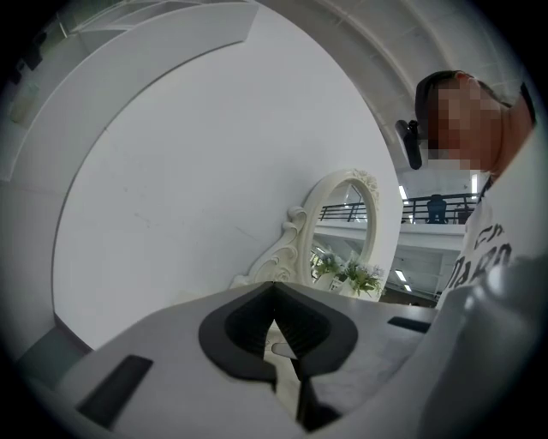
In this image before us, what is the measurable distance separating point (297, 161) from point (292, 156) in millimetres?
28

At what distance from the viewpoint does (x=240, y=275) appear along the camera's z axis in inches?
15.08

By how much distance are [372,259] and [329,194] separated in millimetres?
511

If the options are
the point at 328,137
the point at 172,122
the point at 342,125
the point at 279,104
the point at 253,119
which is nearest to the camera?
the point at 172,122

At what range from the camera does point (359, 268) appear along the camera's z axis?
45.2 cm

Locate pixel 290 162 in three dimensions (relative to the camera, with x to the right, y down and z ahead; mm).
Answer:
(66, -215, 460)

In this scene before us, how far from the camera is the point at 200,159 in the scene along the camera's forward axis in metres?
0.34

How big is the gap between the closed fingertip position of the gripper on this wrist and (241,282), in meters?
0.30

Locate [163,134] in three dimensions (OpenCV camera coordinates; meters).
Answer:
(-0.345, -0.272, 0.293)

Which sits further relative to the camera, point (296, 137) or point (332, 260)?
point (332, 260)

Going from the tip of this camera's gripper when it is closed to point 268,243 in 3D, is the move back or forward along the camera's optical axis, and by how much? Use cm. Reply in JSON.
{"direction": "forward", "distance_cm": 32.0}

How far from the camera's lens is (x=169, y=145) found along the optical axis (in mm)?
304

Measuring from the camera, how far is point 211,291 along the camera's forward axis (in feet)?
1.17

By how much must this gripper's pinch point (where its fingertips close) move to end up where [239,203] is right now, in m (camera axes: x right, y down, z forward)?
(-0.113, -0.104, 0.283)

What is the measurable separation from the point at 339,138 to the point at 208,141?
2.047 feet

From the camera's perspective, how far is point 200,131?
13.31 inches

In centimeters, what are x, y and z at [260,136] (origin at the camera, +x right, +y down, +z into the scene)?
(-4.4, -29.6, 41.5)

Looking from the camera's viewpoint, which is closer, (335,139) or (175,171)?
(175,171)

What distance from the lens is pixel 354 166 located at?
2.024ft

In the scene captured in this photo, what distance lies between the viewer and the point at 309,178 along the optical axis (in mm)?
493

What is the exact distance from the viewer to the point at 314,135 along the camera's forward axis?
0.51 m

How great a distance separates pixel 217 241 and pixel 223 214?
0.08 m

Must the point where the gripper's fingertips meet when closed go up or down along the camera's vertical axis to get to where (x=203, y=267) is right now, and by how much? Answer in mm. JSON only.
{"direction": "down", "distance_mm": 89}

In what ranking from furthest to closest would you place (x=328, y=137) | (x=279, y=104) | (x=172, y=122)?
(x=328, y=137) → (x=279, y=104) → (x=172, y=122)

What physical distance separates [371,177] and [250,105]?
670 mm

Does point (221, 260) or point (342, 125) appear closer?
point (221, 260)

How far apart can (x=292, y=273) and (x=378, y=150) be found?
1.09m
